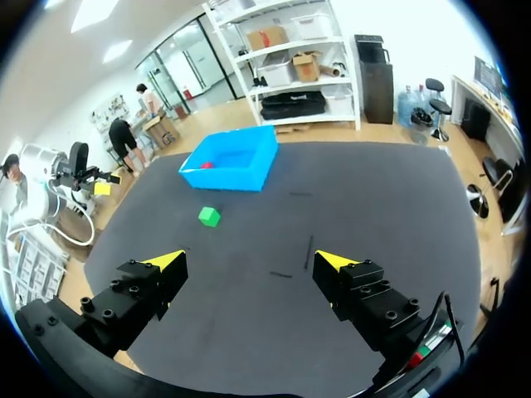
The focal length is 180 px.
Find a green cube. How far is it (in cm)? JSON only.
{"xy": [209, 217], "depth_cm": 35.0}
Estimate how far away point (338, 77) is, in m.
1.223
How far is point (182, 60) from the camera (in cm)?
288.3
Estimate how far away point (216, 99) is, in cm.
356.8
